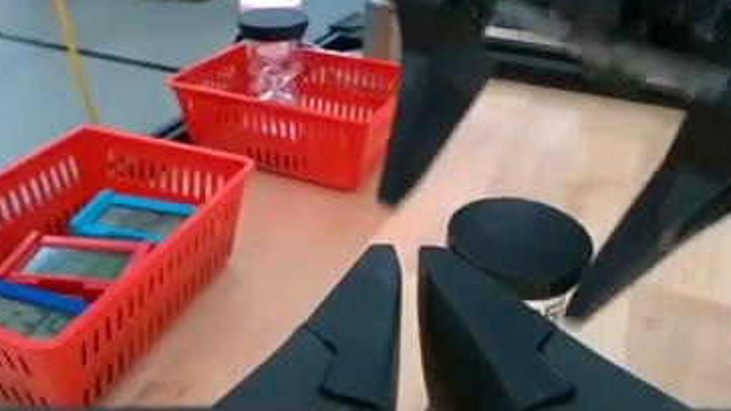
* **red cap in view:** No.
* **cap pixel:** (520, 246)
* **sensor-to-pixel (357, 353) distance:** 7 cm.
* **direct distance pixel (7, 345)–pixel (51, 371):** 2 cm.
